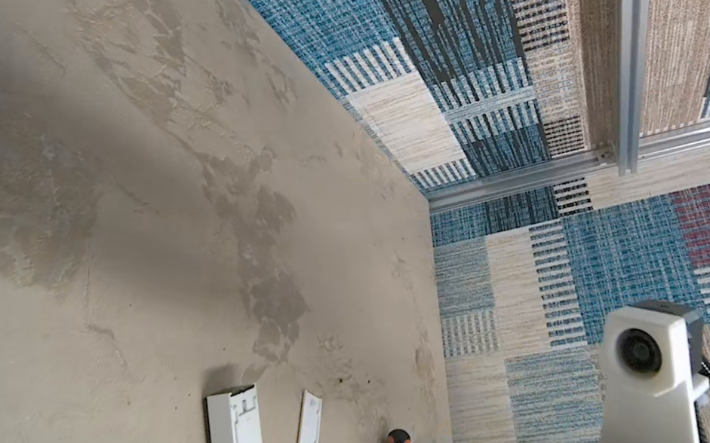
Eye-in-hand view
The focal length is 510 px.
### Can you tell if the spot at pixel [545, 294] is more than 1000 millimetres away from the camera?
nope

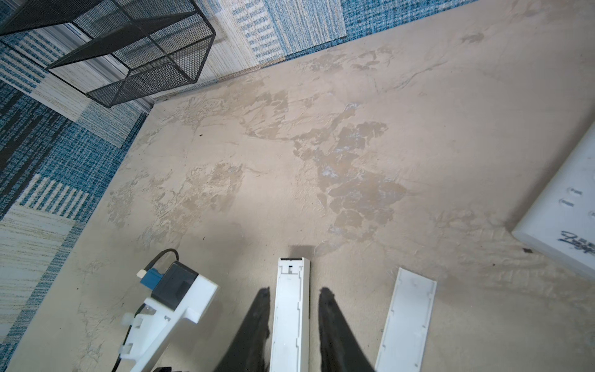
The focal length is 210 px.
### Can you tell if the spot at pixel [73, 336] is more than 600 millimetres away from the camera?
nope

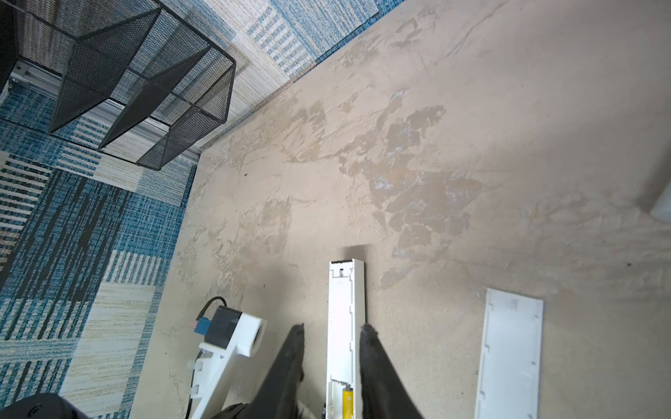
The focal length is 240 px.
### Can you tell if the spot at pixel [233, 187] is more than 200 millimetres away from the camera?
yep

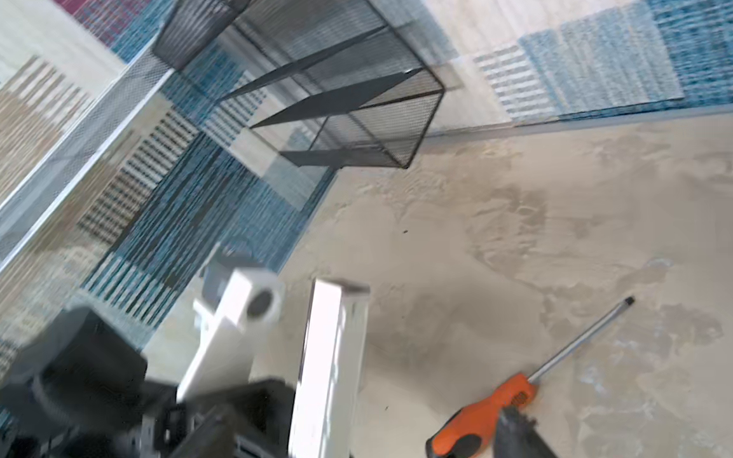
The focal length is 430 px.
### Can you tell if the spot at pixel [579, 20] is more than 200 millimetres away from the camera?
yep

